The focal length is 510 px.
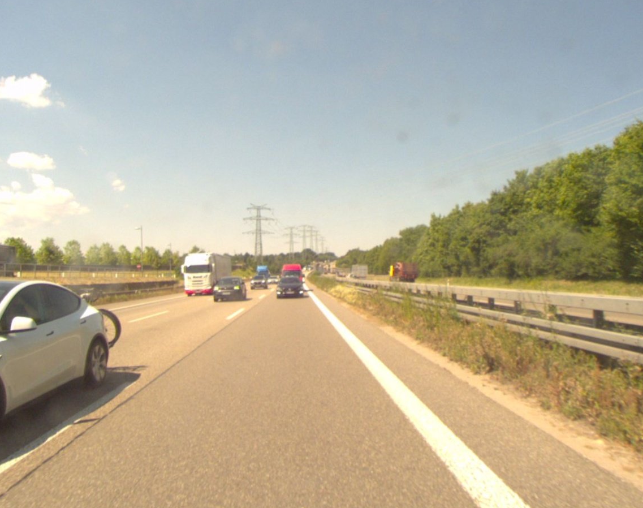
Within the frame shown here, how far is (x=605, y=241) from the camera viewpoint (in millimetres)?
45933

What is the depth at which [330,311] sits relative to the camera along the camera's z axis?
2249 cm

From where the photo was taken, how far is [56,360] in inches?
252

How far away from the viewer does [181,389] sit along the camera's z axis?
7.50 metres

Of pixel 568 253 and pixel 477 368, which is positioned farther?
pixel 568 253

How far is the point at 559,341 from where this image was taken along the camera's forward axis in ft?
25.6

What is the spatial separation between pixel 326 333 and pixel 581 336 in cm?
752

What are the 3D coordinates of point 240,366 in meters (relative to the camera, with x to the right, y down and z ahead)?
(-1.54, 2.11, 9.31)

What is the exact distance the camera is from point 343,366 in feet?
30.2

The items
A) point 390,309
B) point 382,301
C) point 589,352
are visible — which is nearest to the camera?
point 589,352

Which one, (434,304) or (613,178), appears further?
(613,178)

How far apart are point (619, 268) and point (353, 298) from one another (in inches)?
1073

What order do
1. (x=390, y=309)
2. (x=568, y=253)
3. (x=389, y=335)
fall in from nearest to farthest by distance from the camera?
(x=389, y=335) < (x=390, y=309) < (x=568, y=253)

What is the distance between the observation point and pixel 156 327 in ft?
56.1

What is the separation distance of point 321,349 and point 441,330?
2.66 meters

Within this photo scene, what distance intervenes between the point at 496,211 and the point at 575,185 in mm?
21670

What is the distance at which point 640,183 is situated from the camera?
37.7m

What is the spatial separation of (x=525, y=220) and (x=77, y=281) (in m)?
53.6

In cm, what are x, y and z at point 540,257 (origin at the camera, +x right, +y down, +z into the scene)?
(2315, 62, 5690)

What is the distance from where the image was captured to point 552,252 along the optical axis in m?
54.5

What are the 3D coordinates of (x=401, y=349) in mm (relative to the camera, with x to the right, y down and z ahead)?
(1639, 2067, 11053)

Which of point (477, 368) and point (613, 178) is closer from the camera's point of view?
point (477, 368)

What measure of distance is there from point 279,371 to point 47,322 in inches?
154
